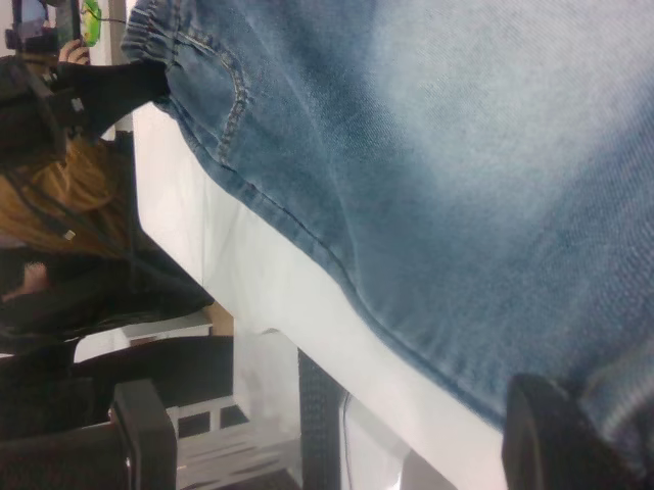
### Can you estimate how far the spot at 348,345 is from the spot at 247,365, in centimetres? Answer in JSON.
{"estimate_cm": 122}

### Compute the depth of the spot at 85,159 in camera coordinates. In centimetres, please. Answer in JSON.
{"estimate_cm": 167}

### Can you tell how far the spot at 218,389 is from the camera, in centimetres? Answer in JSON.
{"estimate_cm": 169}

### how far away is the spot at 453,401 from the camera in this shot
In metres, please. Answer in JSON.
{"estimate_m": 0.29}

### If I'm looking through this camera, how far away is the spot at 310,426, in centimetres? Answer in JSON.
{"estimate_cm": 126}

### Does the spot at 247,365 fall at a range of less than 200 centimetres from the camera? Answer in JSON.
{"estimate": true}

